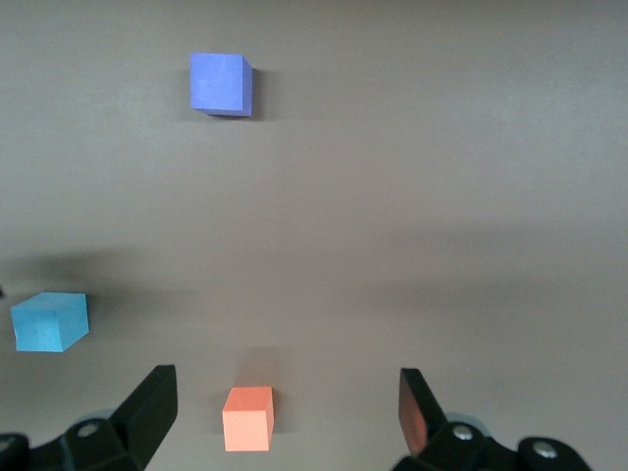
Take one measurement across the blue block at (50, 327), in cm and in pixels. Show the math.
True span ≈ 8.1 cm
Edges: (50, 292), (50, 350)
Apparent span = 350 - 292 = 58 px
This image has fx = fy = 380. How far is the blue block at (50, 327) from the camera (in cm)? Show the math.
Depth = focal length * true span / apparent span = 380 * 8.1 / 58 = 53.1 cm
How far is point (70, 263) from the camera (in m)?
0.53
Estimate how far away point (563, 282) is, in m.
0.54
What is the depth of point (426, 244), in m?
0.53
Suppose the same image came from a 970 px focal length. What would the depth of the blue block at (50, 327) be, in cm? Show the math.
Depth = focal length * true span / apparent span = 970 * 8.1 / 58 = 135.5 cm
